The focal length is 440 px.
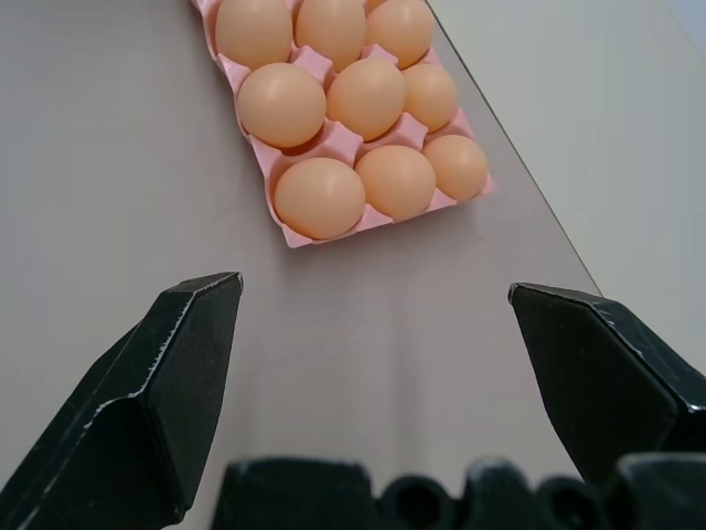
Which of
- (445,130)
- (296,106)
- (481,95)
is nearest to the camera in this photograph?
(296,106)

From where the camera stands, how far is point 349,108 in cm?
22.9

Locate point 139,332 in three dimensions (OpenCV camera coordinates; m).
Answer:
(-0.032, 0.010, 0.066)

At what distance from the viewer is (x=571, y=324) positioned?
7.8 cm

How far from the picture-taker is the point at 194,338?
72 millimetres

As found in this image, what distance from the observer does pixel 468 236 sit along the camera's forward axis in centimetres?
27.2

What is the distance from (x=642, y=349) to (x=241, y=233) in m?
0.185

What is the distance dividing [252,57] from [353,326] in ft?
0.473

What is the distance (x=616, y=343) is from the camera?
0.067 metres

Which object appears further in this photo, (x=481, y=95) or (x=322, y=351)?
(x=481, y=95)

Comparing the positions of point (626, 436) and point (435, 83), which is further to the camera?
point (435, 83)

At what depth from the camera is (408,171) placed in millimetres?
220

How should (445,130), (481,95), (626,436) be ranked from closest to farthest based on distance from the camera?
(626,436), (445,130), (481,95)

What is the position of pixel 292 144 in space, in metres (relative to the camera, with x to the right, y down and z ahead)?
(-0.027, -0.058, 0.211)

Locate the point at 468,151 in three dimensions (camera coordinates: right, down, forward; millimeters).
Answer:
(67, -62, 242)

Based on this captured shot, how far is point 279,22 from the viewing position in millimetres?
221

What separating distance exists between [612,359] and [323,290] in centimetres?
16.4

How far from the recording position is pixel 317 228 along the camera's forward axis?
20.3cm

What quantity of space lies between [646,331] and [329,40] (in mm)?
223

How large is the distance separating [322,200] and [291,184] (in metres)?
0.017

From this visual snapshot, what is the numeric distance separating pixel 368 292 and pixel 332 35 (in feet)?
0.461

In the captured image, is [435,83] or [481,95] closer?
[435,83]

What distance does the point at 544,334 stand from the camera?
0.290 feet
